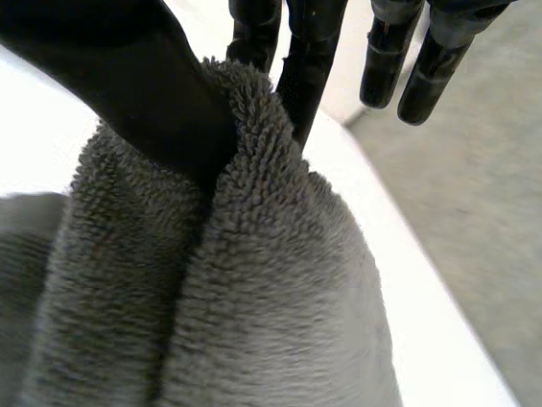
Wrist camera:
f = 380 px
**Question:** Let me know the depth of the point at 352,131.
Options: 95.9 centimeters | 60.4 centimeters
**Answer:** 95.9 centimeters

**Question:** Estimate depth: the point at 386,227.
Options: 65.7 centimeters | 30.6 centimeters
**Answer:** 65.7 centimeters

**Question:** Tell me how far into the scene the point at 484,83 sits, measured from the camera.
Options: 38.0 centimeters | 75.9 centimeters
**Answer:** 75.9 centimeters

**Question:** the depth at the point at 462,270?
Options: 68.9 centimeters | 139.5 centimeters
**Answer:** 68.9 centimeters

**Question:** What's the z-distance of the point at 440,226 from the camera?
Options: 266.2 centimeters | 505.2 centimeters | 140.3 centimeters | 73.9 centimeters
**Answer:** 73.9 centimeters

